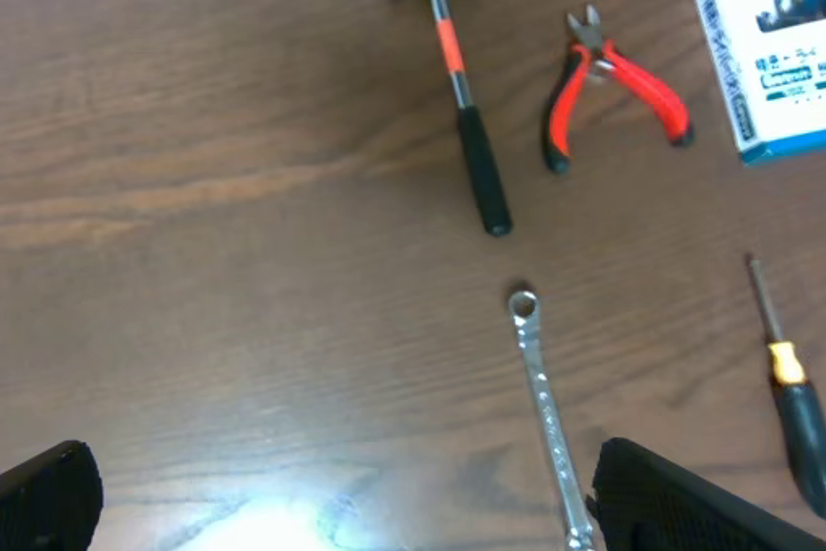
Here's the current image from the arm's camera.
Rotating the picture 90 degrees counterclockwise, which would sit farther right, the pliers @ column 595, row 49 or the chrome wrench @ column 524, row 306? the chrome wrench
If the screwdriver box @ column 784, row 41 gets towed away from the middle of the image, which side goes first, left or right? right
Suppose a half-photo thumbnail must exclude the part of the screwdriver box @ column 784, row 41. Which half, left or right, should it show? left
